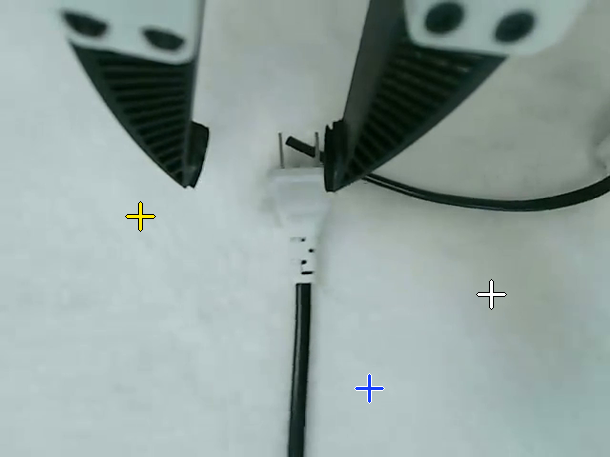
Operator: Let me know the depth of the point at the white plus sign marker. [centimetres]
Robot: 14.9
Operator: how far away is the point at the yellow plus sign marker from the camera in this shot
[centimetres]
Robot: 14.5
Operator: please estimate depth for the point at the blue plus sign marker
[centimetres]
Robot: 13.6
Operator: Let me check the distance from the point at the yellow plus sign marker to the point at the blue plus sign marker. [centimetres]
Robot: 9.4
